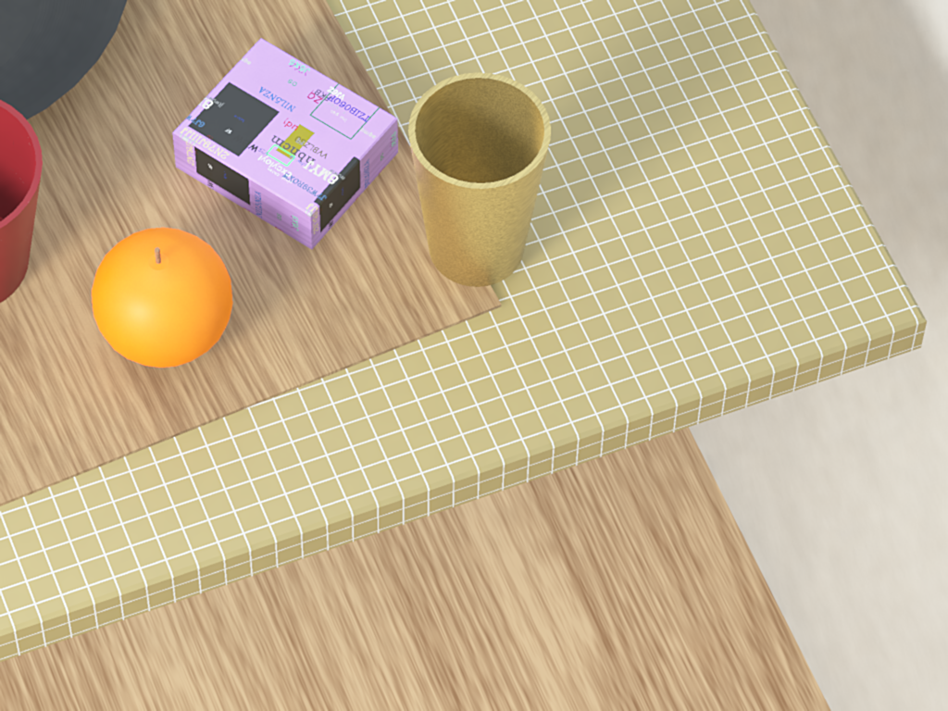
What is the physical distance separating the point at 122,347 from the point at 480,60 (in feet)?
0.845

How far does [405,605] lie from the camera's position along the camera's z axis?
2.541 meters

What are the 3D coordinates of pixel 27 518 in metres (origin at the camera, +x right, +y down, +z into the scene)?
(-0.207, 0.076, 1.680)

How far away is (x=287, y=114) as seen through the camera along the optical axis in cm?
176.5

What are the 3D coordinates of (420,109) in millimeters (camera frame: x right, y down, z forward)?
(-25, -114, 1686)

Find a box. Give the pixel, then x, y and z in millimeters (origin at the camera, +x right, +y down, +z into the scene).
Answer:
[286,143], at (-91, -103, 1755)

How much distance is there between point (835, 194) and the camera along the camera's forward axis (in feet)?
5.852

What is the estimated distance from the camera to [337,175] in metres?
1.746

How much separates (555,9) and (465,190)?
0.208 metres

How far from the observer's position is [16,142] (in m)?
1.713

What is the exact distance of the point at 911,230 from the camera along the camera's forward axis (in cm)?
204.2

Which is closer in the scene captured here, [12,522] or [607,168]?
[12,522]

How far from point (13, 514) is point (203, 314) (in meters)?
0.128

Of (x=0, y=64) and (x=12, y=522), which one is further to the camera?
(x=0, y=64)

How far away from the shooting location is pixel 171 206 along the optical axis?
1771mm

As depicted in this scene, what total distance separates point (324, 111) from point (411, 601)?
0.831 m

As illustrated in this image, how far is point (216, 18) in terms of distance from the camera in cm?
183.3
